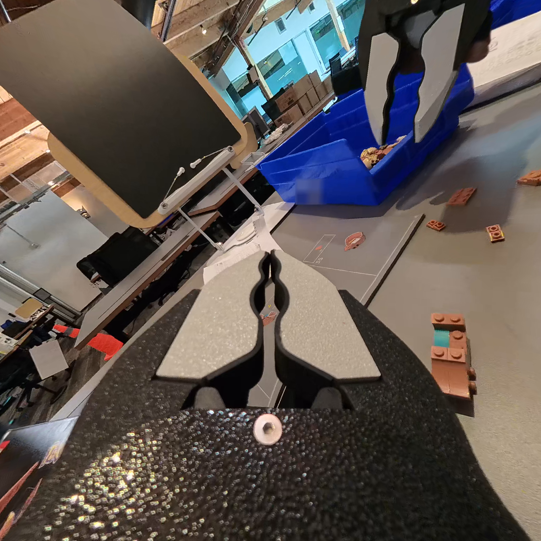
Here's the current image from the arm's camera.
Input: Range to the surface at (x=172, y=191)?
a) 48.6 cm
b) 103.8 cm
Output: a)
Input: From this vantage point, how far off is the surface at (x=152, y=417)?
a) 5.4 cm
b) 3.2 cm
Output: a)
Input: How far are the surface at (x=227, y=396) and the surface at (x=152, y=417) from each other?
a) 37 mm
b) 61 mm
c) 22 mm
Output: c)
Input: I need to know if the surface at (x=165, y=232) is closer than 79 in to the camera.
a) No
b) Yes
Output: a)
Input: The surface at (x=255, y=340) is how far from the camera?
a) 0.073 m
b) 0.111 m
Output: a)
